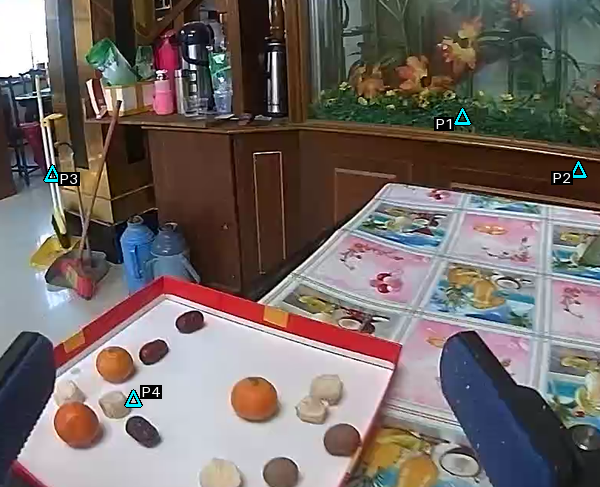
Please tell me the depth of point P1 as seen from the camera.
143.7 cm
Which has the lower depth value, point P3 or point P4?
Point P4
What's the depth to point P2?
124.3 cm
